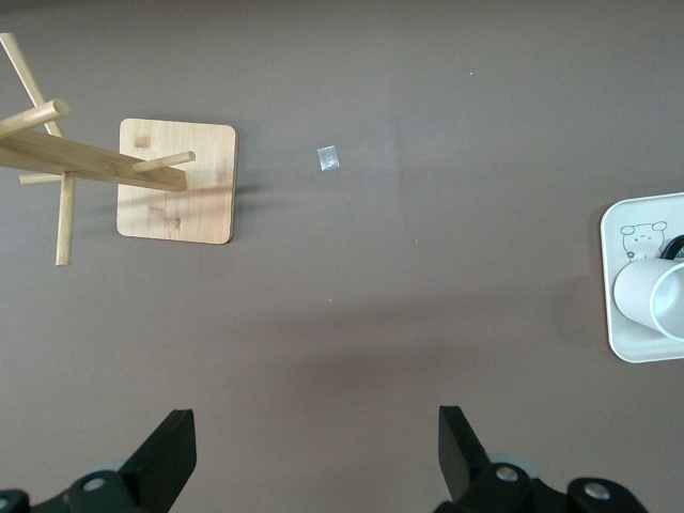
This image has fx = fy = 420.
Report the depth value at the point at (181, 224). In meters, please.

Measured from the camera, the point at (181, 224) is 0.566 meters away.

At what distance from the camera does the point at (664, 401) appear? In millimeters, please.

In this image, the depth of the point at (664, 401) is roughly 562 millimeters.

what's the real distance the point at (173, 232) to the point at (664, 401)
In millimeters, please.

The distance separating the point at (173, 232) and the point at (664, 401) is roughly 711 millimeters.

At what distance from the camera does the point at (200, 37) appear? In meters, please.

The camera is separated from the point at (200, 37) by 0.548 meters.

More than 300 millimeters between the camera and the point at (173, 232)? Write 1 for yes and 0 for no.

1

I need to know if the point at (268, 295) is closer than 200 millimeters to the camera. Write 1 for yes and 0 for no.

0

